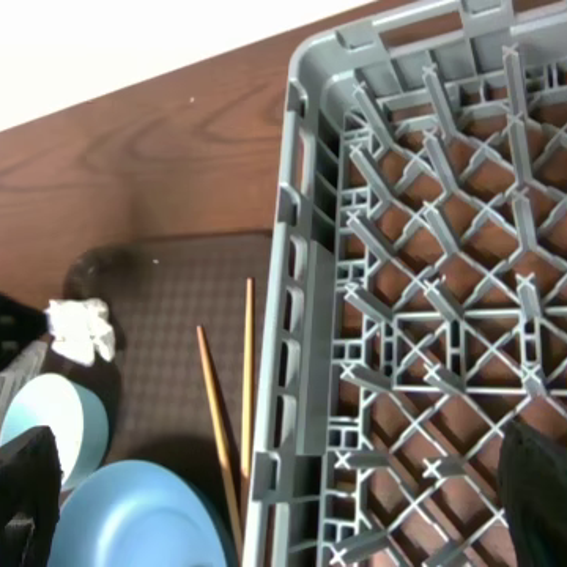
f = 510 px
Would the part of the plate at (136,522) be in the half of this photo touching the neighbouring image if the neighbour went on the right? Return JSON.

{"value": "no"}

Sliding the camera sideways to centre the plate at (136,522), which way should it move, right or left? Return JSON.

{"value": "left"}

